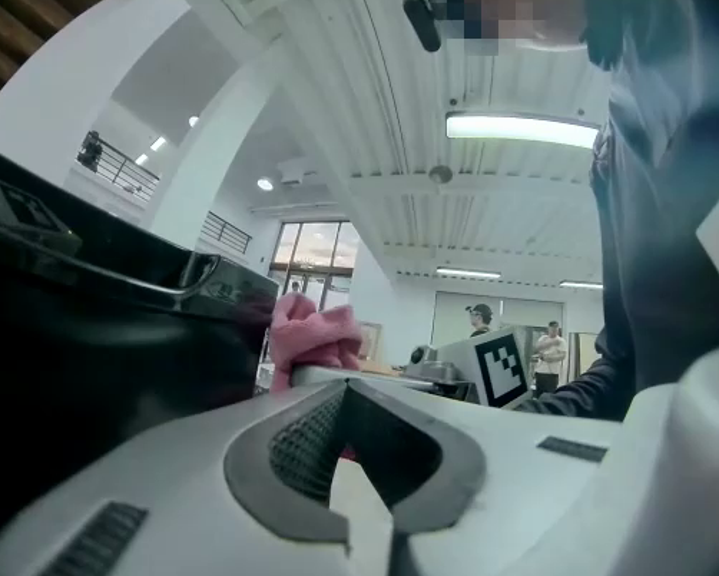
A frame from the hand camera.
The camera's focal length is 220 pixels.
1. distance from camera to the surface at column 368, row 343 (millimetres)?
5319 millimetres
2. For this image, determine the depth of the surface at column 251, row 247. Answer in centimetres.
678.7 centimetres
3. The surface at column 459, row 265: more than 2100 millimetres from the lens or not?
Yes
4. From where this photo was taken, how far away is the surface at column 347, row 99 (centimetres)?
140.9 centimetres
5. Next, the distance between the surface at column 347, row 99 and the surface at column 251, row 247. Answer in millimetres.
6481 millimetres
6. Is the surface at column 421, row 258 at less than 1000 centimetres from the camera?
Yes
